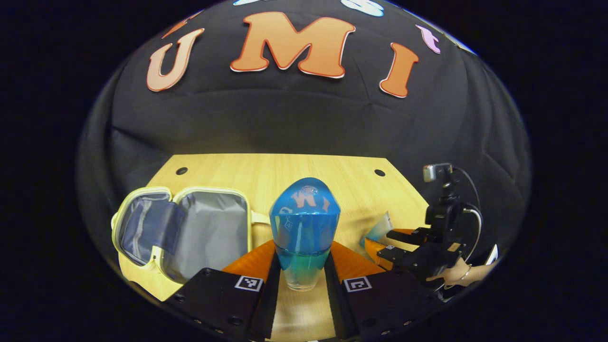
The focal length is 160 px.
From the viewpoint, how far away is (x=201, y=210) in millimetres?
307

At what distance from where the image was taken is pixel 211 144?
0.53m

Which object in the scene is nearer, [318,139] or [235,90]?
[235,90]

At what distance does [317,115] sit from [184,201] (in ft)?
1.66

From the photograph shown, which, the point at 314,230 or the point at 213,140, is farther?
the point at 213,140

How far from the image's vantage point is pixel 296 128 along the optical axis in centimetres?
52.0

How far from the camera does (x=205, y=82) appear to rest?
331 millimetres

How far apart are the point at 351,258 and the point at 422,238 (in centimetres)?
19.6

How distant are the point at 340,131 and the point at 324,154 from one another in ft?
0.44

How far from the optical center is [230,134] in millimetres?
501

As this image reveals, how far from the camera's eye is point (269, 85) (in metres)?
0.38

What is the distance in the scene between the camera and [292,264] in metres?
0.09

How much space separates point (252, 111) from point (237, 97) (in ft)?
0.25

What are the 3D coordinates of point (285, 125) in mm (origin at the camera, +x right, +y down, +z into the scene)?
(-62, -193, 501)

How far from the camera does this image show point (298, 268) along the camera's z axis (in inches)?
3.70

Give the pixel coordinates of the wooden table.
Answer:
[285, 170]

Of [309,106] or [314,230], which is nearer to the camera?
[314,230]

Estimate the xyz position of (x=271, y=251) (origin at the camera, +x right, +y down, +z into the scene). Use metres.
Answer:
(-0.027, 0.076, 0.114)
